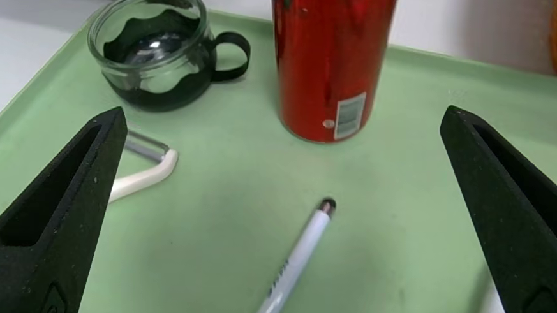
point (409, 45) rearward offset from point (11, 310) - 24.6cm
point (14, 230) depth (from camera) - 8.0cm
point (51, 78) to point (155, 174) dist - 12.9cm
